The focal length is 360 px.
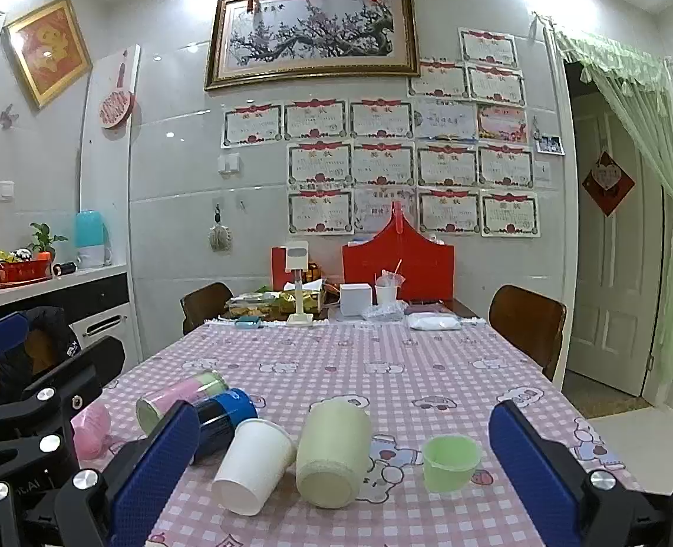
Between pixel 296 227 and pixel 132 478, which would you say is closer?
pixel 132 478

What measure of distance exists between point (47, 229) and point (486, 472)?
5.762 feet

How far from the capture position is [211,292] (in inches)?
51.07

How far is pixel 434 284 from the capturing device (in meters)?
1.308

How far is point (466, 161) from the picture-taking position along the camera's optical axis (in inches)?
56.83

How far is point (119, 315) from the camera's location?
1.520 m

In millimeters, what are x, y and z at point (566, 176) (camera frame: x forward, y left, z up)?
(1400, -1051, 469)

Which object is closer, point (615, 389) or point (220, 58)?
point (220, 58)

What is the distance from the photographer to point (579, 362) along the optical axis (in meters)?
2.113

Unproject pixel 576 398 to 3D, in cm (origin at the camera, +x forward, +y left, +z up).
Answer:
(179.5, -148.7, -74.5)

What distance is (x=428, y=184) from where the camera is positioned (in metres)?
1.471

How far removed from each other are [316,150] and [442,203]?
57.4 centimetres

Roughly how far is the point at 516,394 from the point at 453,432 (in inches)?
6.70

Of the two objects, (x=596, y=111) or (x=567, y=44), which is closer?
(x=567, y=44)

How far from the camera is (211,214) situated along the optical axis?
156.9 centimetres

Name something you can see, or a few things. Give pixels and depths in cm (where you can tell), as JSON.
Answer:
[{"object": "pink-and-green can", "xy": [182, 392]}, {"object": "cream cup", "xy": [334, 456], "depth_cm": 30.2}, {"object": "small green cup", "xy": [451, 461]}, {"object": "white paper cup", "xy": [253, 466], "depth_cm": 30.5}, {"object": "dark blue can", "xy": [221, 418], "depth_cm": 39.6}, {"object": "white box", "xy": [355, 300], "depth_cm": 112.6}]

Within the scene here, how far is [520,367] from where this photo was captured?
24.99 inches

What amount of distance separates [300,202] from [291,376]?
3.290 ft
